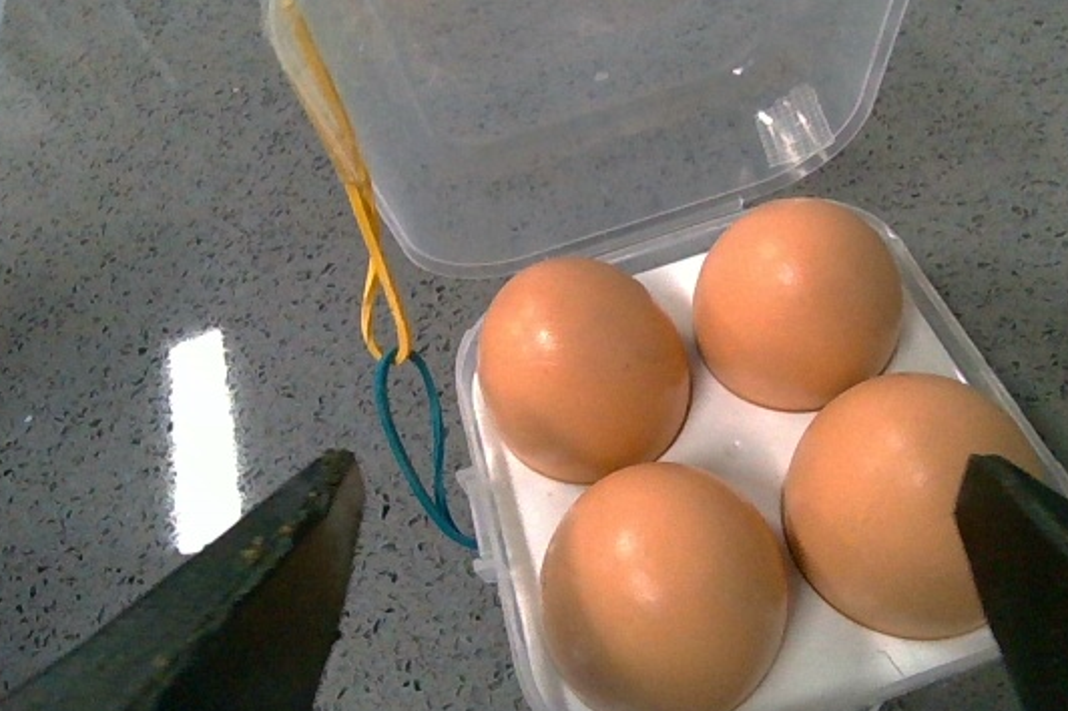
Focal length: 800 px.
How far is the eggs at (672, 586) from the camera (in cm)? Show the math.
True size ≈ 4.0 cm
Opposite edges: (580, 697), (746, 498)
Size in pixels = √((746 − 580)² + (697 − 498)²) = 259 px
Distance from the camera = focal length × true size / size in pixels = 800 × 4.0 / 259 = 12.4 cm
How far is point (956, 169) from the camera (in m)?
0.229
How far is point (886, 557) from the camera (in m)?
0.119
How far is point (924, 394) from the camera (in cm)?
12.5
